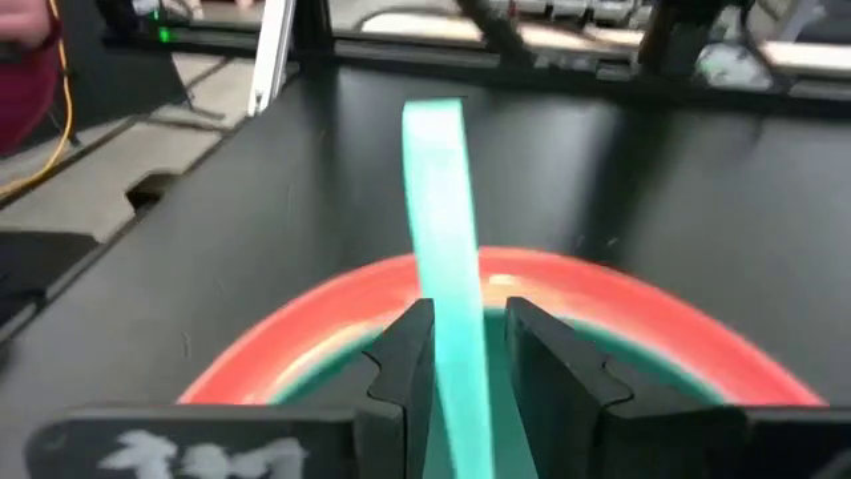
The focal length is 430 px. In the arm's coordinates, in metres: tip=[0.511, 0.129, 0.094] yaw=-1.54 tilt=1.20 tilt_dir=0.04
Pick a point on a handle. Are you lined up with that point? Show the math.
Handle: pixel (459, 387)
Where the gripper would land if lowered vertically: (469, 314)
Error right in the picture: about -0.002 m
Error up in the picture: about -0.016 m
Picture right, in the arm's axes = (cos(yaw), sin(yaw)) = (cos(-1.54), sin(-1.54)) = (0.031, -1.000)
Picture up, in the arm's axes = (-sin(yaw), cos(yaw)) = (1.000, 0.031)
Move = error right * picture right + error up * picture up = -0.002 * (0.031, -1.000) + (-0.016) * (1.000, 0.031) = (-0.016, 0.002) m
New position = tip + move = (0.511, 0.129) + (-0.016, 0.002) = (0.495, 0.131) m
Length of the move = sqrt((-0.016)^2 + 0.002^2) = 0.016 m
Lined up (within 0.02 m)? 0.016 < 0.02, so yes
